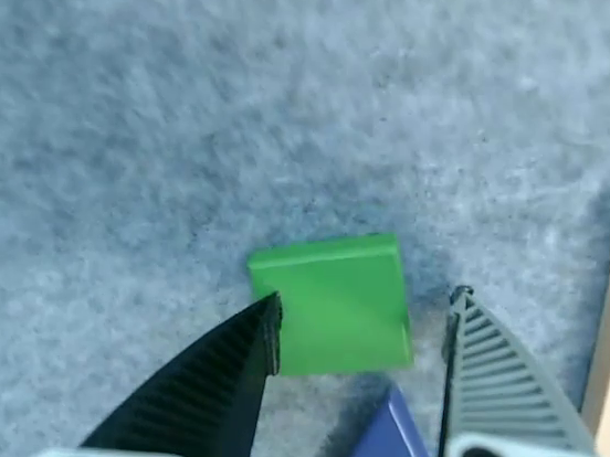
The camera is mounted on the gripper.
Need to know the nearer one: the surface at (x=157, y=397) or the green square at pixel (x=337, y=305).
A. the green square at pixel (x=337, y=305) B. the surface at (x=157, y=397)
B
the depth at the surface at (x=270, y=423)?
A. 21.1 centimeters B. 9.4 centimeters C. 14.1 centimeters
C
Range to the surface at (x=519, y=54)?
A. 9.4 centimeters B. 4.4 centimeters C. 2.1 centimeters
A
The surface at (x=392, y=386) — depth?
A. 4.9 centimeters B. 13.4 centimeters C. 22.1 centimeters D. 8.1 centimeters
B
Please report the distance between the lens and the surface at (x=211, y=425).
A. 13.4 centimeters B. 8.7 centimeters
B
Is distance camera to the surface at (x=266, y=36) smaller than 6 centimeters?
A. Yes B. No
B
